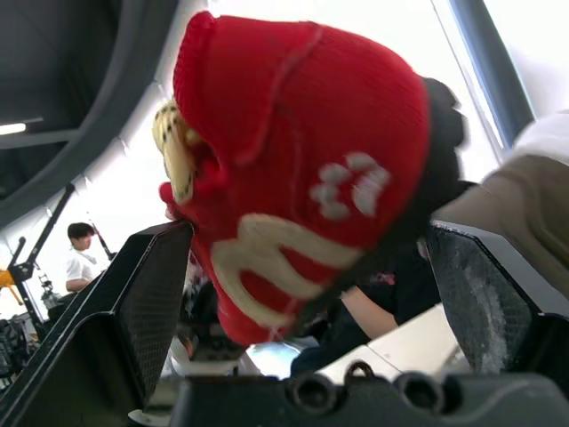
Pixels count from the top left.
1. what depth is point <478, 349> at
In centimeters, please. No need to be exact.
Around 8 centimeters.
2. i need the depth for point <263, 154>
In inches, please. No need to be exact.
Around 4 inches.
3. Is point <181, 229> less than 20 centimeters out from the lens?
Yes.
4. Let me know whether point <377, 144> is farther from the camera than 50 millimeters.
Yes.
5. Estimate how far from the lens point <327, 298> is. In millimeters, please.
Around 113 millimeters.
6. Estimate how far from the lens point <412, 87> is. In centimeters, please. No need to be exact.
Around 9 centimeters.
